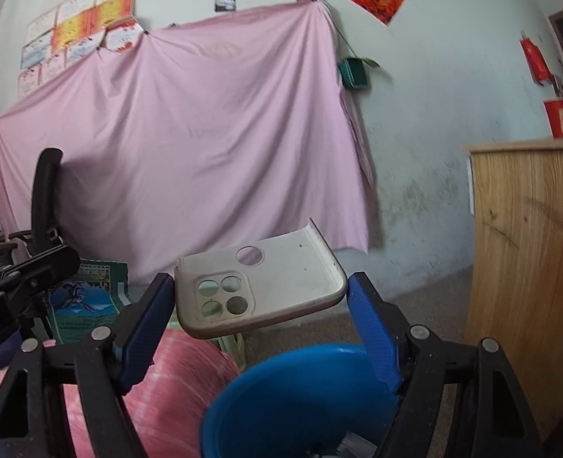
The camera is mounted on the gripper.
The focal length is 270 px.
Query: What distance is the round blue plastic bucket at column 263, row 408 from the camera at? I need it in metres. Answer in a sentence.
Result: I'd estimate 0.337 meters.
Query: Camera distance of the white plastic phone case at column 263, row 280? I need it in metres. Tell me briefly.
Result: About 0.122 meters.
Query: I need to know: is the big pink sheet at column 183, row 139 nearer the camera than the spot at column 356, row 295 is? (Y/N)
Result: N.
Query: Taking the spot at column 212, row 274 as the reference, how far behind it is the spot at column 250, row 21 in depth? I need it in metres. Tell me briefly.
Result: Looks like 0.779 meters.
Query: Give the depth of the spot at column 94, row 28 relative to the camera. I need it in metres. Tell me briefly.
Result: 0.816 meters.
